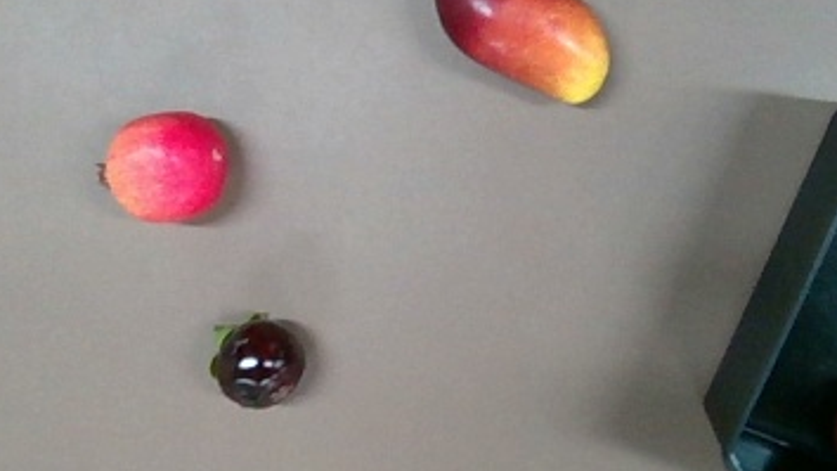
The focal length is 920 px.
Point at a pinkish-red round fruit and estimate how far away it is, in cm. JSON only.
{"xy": [164, 169], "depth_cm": 58.2}
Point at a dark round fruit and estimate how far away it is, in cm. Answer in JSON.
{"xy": [258, 363], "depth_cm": 60.7}
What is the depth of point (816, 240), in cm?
51.9
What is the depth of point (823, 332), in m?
0.597
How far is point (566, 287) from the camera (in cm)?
61.9
